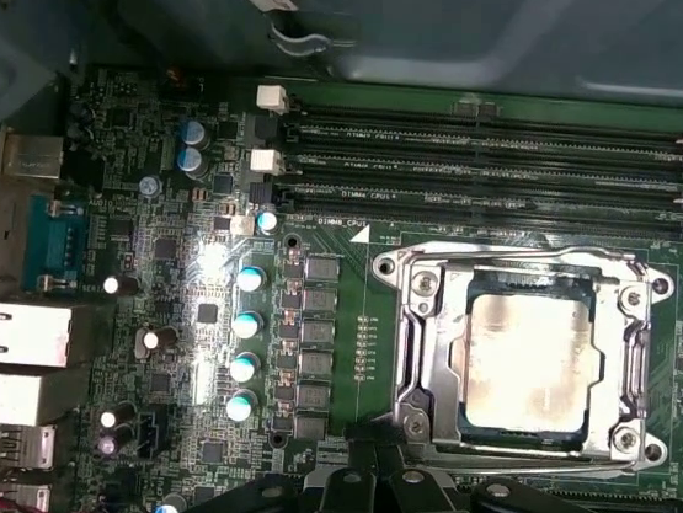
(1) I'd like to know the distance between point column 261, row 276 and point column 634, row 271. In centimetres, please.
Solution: 12.6
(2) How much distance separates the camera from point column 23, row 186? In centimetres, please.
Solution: 15.0
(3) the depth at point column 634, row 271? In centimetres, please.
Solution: 16.4
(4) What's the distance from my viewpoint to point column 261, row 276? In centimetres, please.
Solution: 16.0
